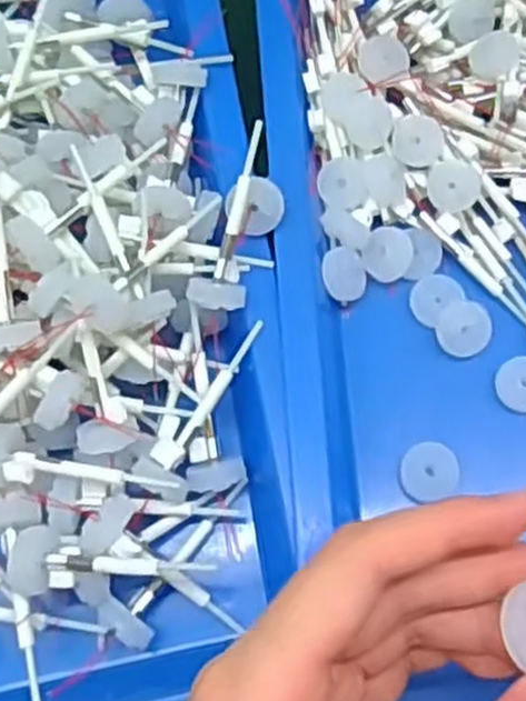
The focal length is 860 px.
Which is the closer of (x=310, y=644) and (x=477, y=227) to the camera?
(x=310, y=644)

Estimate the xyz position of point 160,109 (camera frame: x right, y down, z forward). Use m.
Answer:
(-0.039, -0.093, 0.331)

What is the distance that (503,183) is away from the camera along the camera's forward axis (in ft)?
1.12

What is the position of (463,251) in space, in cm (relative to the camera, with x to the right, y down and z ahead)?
(8.0, -4.0, 34.0)

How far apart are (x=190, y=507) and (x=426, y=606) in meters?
0.12

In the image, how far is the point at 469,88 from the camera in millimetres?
350

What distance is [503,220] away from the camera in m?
0.34

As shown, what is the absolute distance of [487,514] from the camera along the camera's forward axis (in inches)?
7.71

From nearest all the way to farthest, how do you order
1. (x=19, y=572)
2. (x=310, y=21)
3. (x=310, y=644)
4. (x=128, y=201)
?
(x=310, y=644) < (x=19, y=572) < (x=128, y=201) < (x=310, y=21)

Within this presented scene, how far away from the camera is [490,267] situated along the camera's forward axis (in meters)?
0.34

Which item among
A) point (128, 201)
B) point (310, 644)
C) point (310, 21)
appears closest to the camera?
point (310, 644)

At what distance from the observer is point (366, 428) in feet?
1.07

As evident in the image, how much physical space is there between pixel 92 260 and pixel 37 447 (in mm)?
69

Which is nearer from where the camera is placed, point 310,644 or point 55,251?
point 310,644

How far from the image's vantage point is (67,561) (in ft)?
0.94

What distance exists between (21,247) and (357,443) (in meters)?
0.14

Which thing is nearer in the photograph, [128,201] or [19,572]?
[19,572]

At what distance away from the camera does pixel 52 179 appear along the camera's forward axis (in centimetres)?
31.9

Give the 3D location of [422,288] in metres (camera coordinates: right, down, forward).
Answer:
(0.063, -0.025, 0.338)

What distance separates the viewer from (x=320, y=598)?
19.2 centimetres

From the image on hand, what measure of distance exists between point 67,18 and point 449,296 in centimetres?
19.6

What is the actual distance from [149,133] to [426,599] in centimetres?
20.4

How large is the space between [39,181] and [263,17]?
0.389 feet
